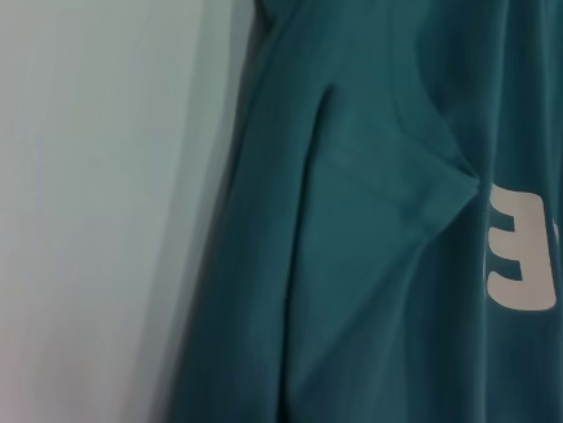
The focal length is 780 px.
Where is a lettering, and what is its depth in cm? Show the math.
Pixel: (519, 254)
Edges: (521, 309), (524, 191)
Apparent size = √((524 - 521)² + (309 - 191)²) = 118 px
Real size ≈ 5.4 cm
Depth = focal length · real size / apparent size = 780 · 5.4 / 118 = 35.7 cm
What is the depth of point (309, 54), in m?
0.214
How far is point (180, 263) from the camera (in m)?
0.190
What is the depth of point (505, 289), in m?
0.331
